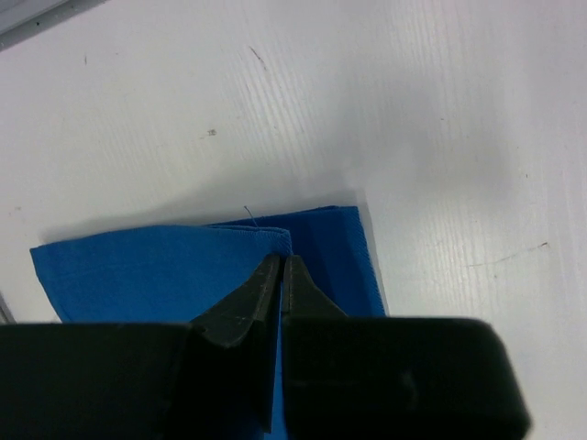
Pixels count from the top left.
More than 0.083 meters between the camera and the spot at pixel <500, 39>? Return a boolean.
true
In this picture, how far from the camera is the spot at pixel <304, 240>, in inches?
8.0
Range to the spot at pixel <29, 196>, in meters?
0.256
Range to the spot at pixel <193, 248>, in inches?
8.7
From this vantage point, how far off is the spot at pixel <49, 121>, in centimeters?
23.2
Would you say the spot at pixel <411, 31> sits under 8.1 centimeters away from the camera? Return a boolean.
false
